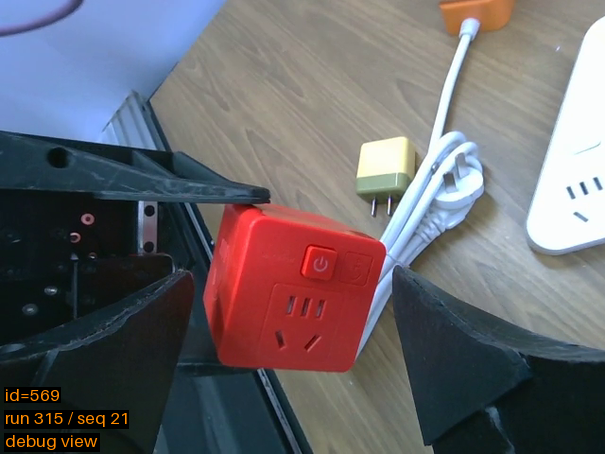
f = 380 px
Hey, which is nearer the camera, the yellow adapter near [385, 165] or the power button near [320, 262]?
power button
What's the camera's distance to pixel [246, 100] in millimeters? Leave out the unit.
463
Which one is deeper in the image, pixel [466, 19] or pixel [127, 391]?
pixel [466, 19]
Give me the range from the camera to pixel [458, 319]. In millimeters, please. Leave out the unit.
91
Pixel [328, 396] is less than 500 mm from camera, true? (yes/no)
yes
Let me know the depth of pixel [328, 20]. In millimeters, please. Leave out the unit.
415
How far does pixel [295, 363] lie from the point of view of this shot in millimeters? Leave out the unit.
150
